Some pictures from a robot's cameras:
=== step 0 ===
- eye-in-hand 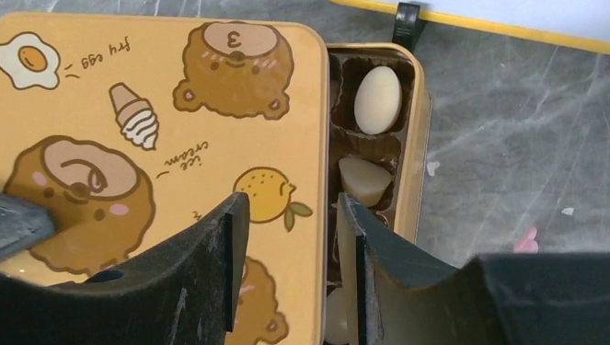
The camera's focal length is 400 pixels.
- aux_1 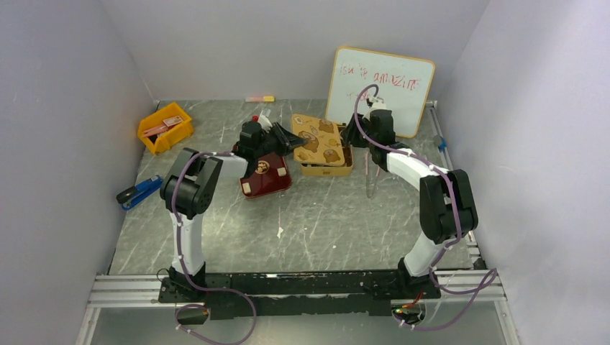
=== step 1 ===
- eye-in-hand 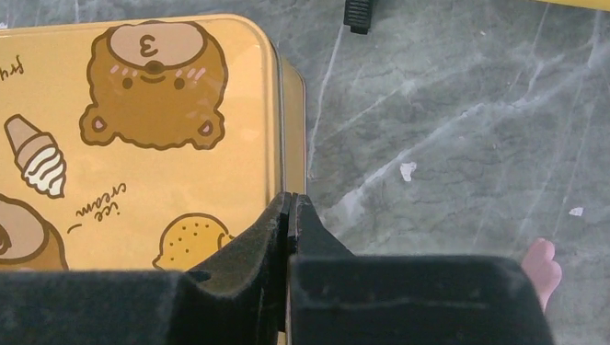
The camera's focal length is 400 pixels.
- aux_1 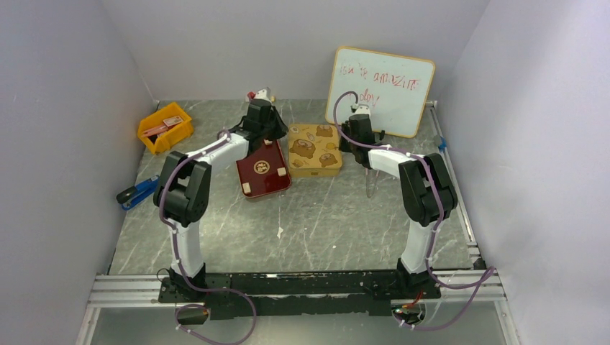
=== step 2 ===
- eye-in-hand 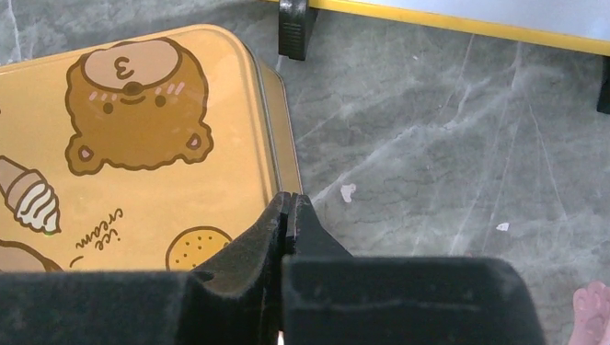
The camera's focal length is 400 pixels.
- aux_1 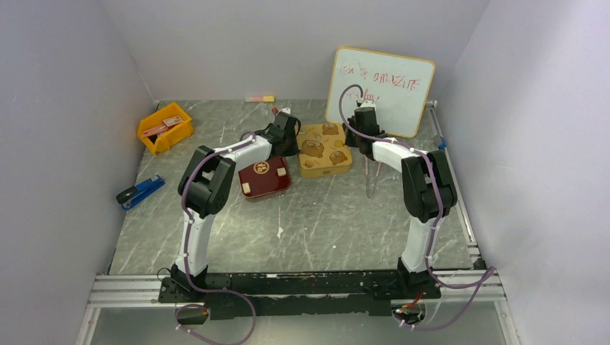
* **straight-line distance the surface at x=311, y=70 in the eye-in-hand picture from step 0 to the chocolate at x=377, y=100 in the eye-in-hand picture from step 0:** 45 mm
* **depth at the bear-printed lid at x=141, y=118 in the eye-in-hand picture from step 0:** 207 mm
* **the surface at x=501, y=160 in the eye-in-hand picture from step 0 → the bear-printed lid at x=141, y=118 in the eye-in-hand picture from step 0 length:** 205 mm
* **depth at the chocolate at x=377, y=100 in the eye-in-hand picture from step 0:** 222 mm
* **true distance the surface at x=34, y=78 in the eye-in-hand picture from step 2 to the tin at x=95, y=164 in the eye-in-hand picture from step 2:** 44 mm
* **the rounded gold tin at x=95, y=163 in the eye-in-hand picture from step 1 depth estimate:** 162 mm
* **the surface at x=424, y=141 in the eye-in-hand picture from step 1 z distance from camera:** 195 mm
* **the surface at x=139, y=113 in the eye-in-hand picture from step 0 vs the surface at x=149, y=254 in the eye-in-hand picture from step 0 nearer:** the surface at x=149, y=254 in the eye-in-hand picture from step 0
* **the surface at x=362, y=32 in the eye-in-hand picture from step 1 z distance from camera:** 196 mm
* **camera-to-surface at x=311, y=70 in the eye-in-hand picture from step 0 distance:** 200 mm
